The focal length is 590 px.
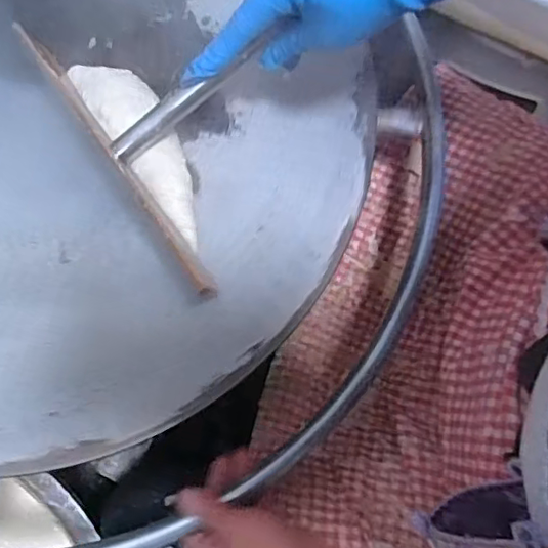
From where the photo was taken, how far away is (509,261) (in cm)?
51.0

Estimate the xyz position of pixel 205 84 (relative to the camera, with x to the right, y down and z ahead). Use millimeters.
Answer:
(-49, -129, 396)

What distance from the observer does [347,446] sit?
0.523 meters

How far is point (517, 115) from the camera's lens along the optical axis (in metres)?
0.592

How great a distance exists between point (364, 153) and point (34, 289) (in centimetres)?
26.9

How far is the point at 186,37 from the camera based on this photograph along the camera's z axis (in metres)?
0.477

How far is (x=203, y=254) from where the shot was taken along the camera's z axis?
1.400ft

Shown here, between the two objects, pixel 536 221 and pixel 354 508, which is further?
pixel 536 221

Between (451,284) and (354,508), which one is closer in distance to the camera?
(354,508)

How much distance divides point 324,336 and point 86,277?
0.813 ft

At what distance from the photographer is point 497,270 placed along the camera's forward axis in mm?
510

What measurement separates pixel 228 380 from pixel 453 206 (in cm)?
29.4

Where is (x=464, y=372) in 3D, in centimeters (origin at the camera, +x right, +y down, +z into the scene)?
(13.5, 7.2, 46.4)

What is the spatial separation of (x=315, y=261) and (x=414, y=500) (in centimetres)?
19.5

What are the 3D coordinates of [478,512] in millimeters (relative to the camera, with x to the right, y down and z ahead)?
(109, 131, 349)

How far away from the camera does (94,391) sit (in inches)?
15.39

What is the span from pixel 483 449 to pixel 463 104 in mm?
332

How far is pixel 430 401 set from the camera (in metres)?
0.517

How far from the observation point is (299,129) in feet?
1.528

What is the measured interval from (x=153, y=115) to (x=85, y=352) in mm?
172
